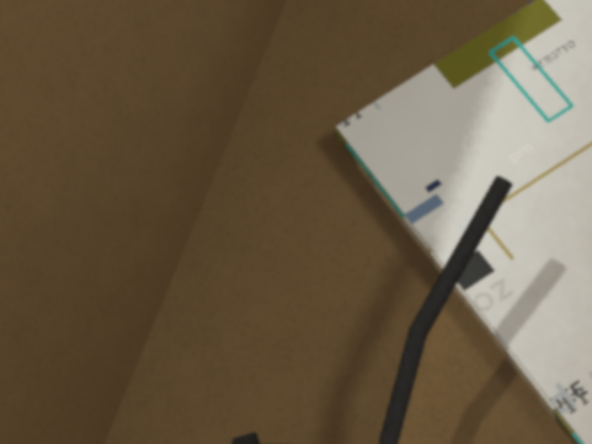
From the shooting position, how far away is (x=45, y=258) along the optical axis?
731 millimetres

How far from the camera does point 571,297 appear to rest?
77.4 cm

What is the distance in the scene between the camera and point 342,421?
78.0cm

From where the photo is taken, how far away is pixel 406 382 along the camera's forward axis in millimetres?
745

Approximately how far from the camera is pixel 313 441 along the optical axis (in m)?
0.779

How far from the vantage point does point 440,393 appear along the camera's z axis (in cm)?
77.8

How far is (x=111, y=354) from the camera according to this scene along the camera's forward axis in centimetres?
78.6

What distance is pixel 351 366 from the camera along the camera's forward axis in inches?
31.06
